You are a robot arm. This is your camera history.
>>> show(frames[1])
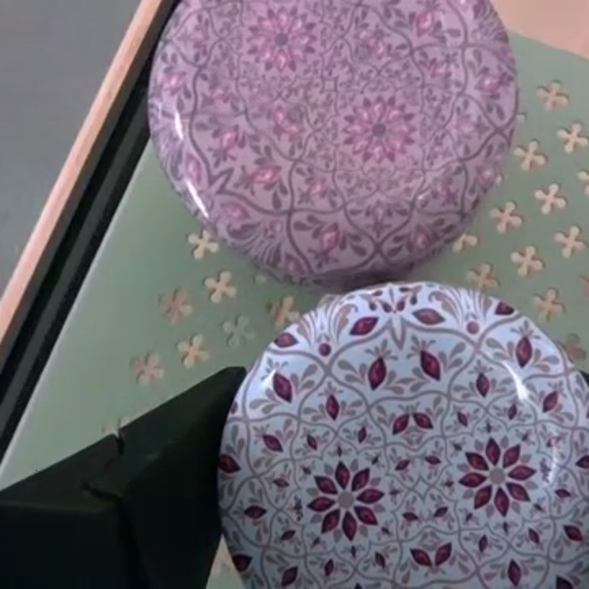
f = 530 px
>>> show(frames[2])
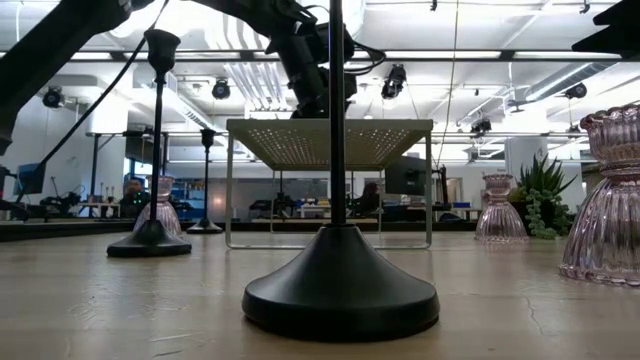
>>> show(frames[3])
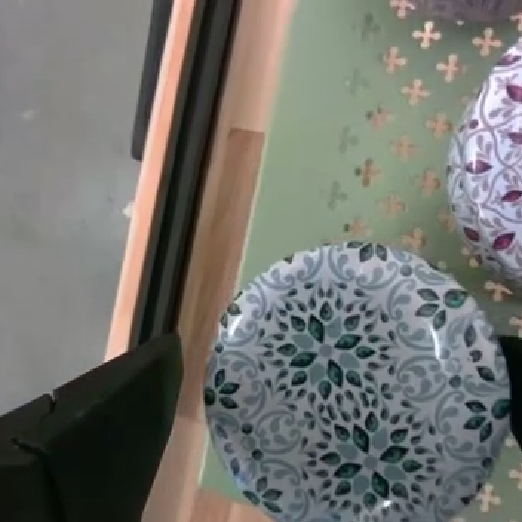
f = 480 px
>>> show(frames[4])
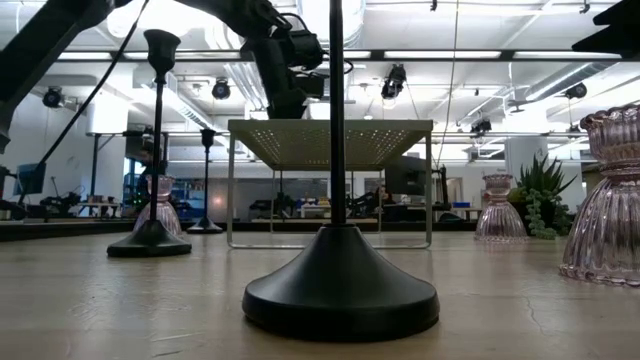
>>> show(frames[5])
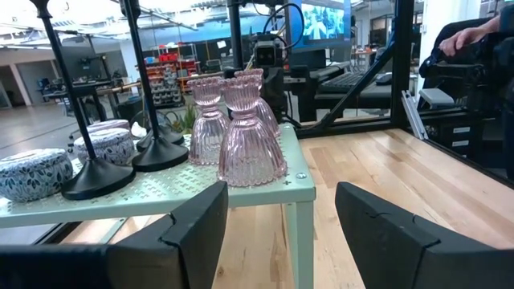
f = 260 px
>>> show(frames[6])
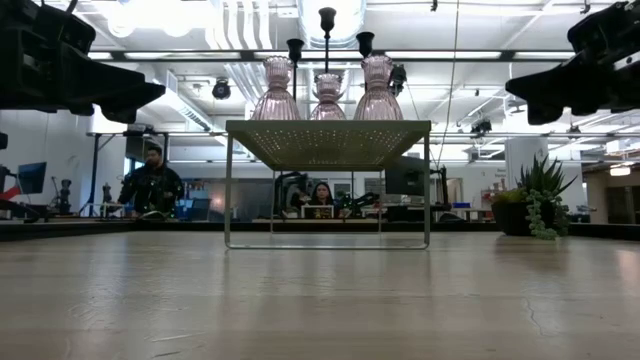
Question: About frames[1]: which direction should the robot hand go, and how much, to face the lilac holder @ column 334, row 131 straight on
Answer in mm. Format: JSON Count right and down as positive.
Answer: {"right_mm": -13, "down_mm": -52}

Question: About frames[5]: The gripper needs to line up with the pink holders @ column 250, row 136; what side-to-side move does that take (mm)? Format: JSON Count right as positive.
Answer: {"right_mm": -19}

